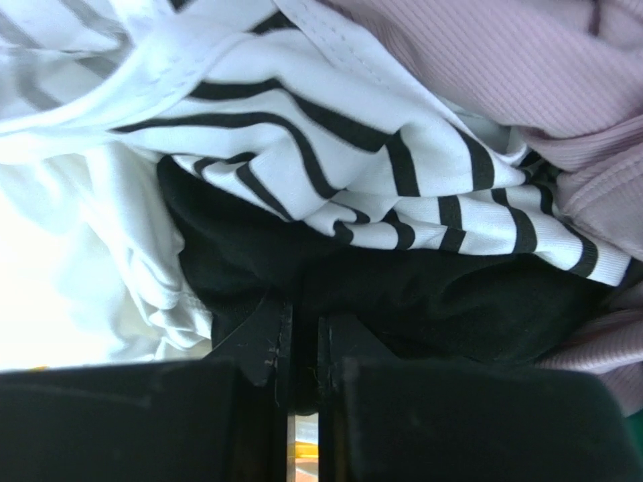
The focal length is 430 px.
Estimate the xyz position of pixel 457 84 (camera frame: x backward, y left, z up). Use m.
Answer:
(-0.101, -0.032, 0.037)

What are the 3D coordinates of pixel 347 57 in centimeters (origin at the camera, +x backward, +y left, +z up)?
(-10.1, -0.6, 4.3)

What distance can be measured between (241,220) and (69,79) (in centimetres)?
5.6

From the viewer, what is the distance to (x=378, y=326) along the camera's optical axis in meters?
0.12

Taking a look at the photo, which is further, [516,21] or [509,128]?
[509,128]

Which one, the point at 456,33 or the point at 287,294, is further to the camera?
the point at 287,294

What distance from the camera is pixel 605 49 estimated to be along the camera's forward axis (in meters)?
0.09

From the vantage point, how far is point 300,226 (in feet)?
0.39

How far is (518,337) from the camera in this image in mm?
129

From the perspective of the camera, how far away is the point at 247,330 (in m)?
0.10

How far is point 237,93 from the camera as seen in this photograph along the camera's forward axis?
4.02 inches

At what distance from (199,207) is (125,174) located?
2.3 cm

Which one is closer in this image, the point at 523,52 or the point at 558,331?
the point at 523,52

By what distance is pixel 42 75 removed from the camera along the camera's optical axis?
0.345 feet

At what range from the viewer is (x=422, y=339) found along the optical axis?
123mm

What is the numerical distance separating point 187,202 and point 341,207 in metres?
0.04

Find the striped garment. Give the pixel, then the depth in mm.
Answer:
(372, 171), 108 mm

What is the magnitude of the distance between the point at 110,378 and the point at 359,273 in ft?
0.29
